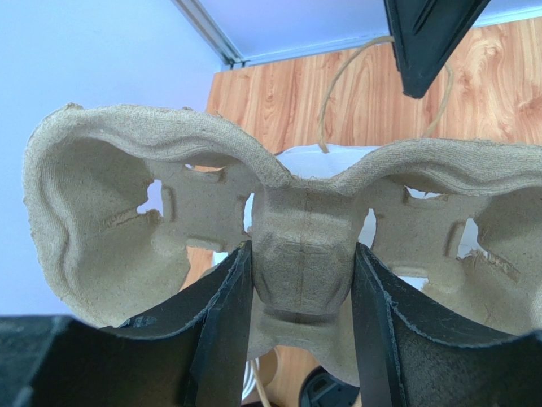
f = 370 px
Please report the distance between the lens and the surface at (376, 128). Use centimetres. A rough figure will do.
59 cm
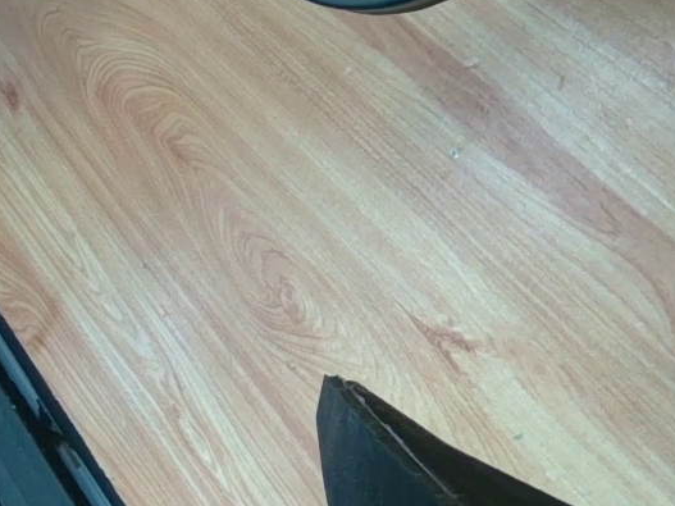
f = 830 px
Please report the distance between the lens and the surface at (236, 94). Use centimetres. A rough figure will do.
32 cm
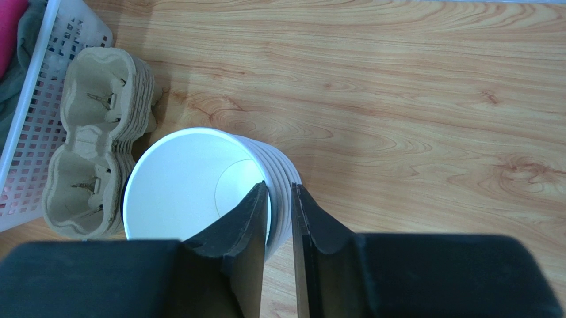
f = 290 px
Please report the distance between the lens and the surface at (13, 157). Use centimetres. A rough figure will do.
31 cm
